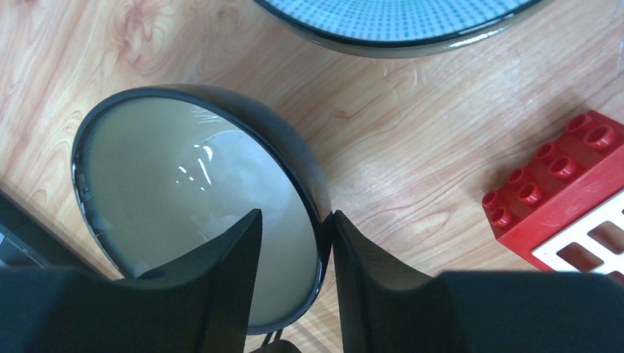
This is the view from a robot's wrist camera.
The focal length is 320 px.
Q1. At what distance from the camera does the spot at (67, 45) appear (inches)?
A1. 7.5 inches

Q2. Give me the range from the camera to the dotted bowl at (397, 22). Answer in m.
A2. 0.078 metres

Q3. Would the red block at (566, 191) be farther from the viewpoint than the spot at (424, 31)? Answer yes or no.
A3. Yes

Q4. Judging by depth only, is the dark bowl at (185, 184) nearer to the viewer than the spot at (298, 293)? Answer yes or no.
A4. No

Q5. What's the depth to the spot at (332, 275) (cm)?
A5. 21.9 centimetres

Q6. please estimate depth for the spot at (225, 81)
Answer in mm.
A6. 176 millimetres

